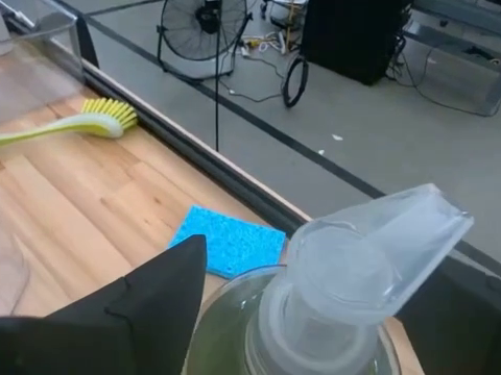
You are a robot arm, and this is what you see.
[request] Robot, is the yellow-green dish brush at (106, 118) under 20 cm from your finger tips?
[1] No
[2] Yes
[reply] 1
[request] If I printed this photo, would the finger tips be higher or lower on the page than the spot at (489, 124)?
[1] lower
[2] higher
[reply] 1
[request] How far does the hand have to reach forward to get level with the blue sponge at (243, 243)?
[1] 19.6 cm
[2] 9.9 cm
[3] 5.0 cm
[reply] 1
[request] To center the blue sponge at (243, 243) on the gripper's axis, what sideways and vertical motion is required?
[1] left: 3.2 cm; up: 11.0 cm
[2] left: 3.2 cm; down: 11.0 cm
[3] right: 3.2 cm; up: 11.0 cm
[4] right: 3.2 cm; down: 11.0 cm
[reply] 2
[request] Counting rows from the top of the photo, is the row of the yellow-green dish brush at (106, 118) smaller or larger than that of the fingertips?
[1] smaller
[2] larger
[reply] 1
